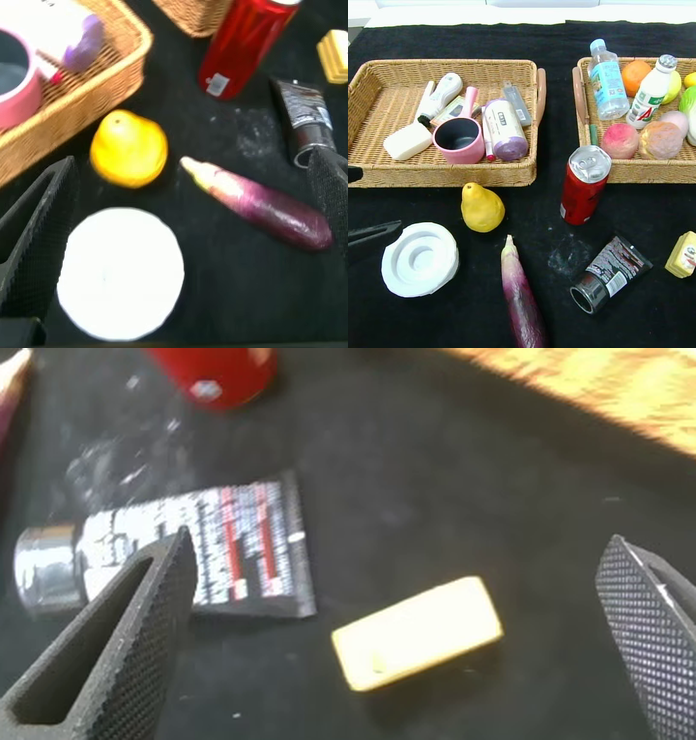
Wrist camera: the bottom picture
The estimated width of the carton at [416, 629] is 0.028 meters.
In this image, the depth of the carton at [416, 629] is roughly 0.226 meters.
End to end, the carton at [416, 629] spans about 0.066 meters.
